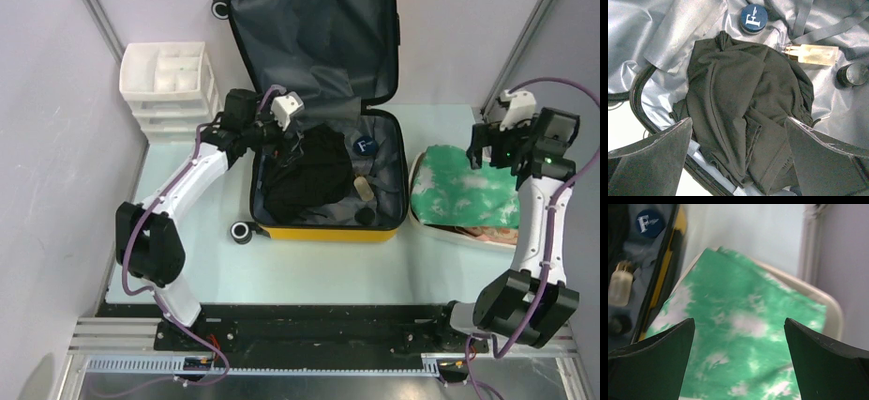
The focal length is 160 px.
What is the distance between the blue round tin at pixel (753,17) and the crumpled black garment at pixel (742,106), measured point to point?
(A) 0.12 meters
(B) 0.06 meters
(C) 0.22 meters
C
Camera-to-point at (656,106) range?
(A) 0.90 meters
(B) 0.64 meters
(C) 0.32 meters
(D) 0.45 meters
C
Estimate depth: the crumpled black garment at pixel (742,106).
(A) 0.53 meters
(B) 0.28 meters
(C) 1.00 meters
B
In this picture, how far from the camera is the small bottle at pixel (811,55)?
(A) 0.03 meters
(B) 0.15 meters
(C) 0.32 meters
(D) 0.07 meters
C
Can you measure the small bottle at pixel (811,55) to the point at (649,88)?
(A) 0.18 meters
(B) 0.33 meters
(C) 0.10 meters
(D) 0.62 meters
B
